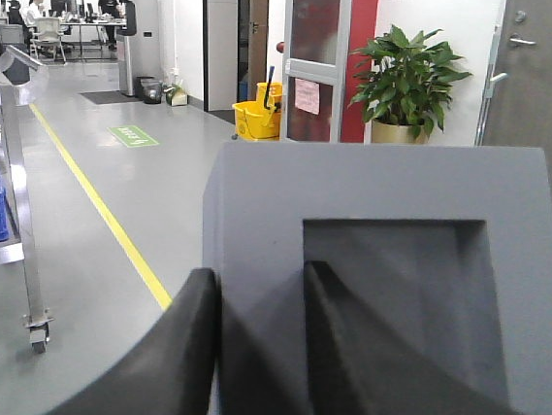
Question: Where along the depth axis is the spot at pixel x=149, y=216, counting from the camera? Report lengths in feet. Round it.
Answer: 9

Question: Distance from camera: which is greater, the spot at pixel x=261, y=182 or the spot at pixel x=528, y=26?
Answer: spot at pixel x=528, y=26

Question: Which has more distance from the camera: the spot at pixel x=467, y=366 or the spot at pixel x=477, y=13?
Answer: spot at pixel x=477, y=13

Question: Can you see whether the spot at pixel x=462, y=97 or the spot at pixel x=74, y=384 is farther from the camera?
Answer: spot at pixel x=462, y=97

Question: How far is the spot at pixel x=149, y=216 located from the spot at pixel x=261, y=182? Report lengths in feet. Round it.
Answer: 9

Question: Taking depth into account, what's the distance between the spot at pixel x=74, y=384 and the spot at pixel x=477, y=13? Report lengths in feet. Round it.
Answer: 8

